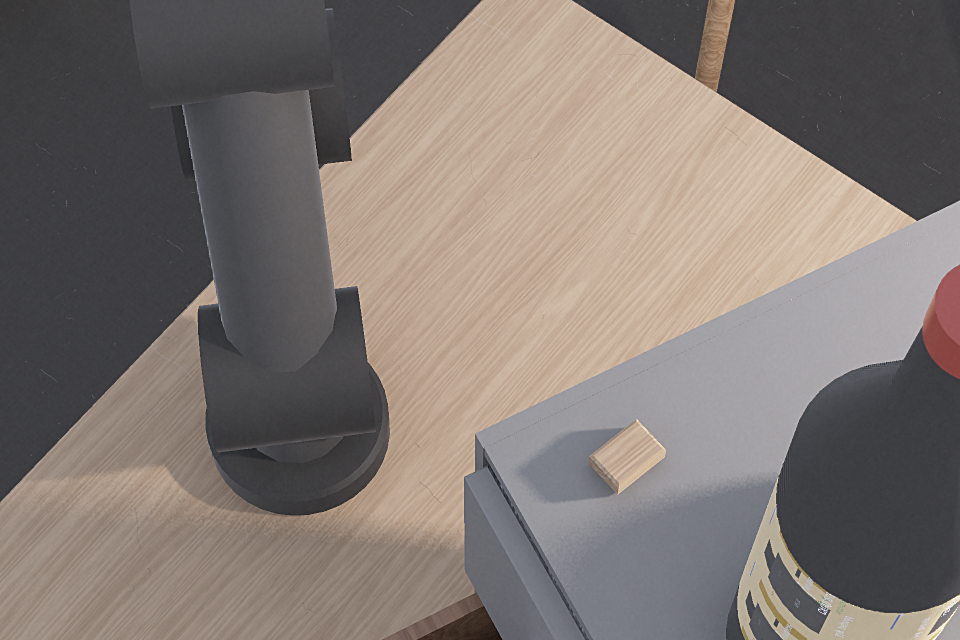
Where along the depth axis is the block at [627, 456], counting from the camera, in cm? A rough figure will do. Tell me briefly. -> 84 cm from the camera.
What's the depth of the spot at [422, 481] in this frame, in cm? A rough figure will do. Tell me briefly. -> Estimated at 143 cm.
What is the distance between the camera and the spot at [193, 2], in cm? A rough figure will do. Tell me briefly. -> About 111 cm from the camera.
